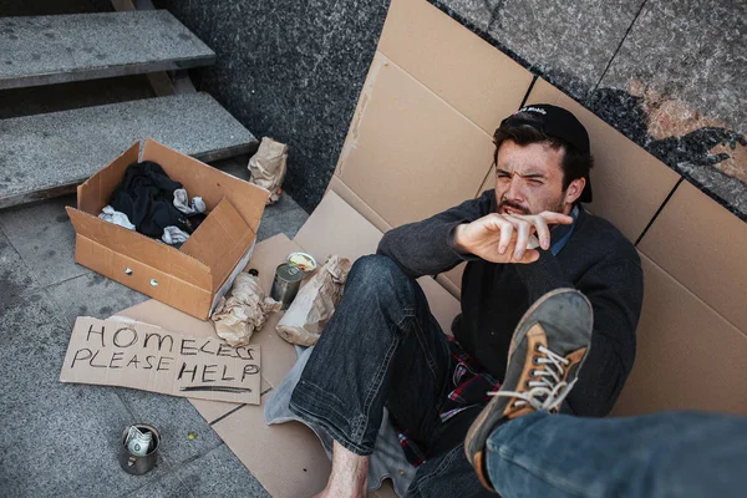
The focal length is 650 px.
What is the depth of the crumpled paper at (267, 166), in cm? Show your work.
Edge pixels: (281, 142), (267, 203)
True size ≈ 30.5 cm
Apparent size = sqrt((281 - 267)^2 + (203 - 142)^2) = 63 px
Depth = focal length * true size / apparent size = 650 * 30.5 / 63 = 314.7 cm
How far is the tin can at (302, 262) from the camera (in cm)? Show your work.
Edge pixels: (290, 253), (315, 268)
True size ≈ 12.8 cm
Apparent size = sqrt((315 - 290)^2 + (268 - 253)^2) = 29 px
Depth = focal length * true size / apparent size = 650 * 12.8 / 29 = 286.9 cm
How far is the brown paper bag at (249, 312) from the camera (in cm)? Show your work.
Edge pixels: (261, 284), (216, 335)
True size ≈ 26.0 cm
Apparent size = sqrt((261 - 216)^2 + (335 - 284)^2) = 68 px
Depth = focal length * true size / apparent size = 650 * 26.0 / 68 = 248.5 cm
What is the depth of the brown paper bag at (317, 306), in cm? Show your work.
Edge pixels: (340, 256), (289, 343)
True size ≈ 39.6 cm
Apparent size = sqrt((340 - 289)^2 + (343 - 256)^2) = 101 px
Depth = focal length * true size / apparent size = 650 * 39.6 / 101 = 254.9 cm
